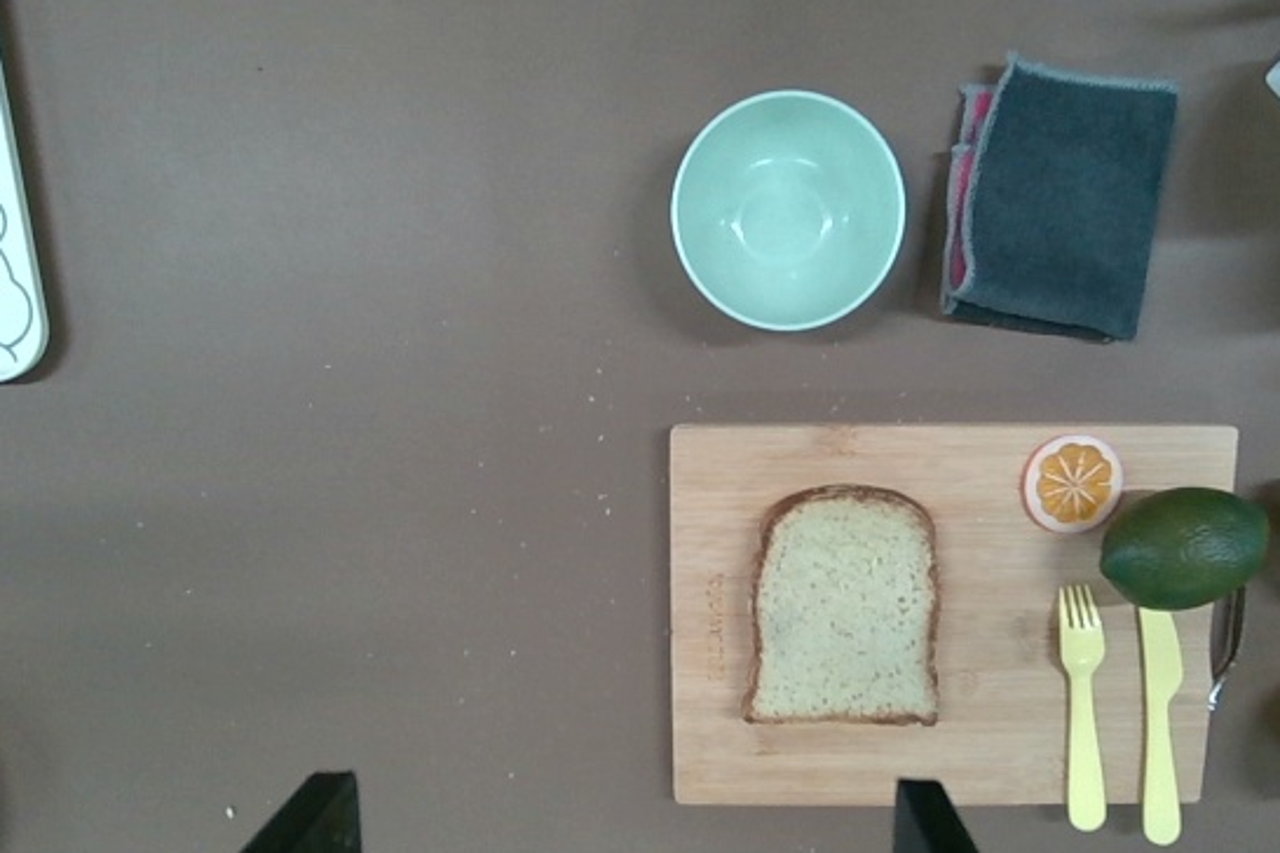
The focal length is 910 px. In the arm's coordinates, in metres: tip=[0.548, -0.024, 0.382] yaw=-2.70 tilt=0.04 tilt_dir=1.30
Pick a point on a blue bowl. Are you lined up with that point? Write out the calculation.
Blue bowl: pixel (791, 207)
Spot straight below the gripper: (688, 478)
Error right in the image ≈ 0.059 m
Error up in the image ≈ 0.152 m
Image right, in the arm's axes = (cos(yaw), sin(yaw)) = (cos(-2.70), sin(-2.70)) = (-0.904, -0.427)
Image up, in the arm's axes = (-sin(yaw), cos(yaw)) = (0.427, -0.904)
Move = error right × image right + error up × image up = 0.059 × (-0.904, -0.427) + 0.152 × (0.427, -0.904) = (0.012, -0.163) m
Goal = tip + move = (0.548, -0.024) + (0.012, -0.163) = (0.560, -0.187) m
Distance to move = √(0.012² + (-0.163)²) = 0.163 m
Lined up (within 0.02 m)? 0.163 ≥ 0.02, so no
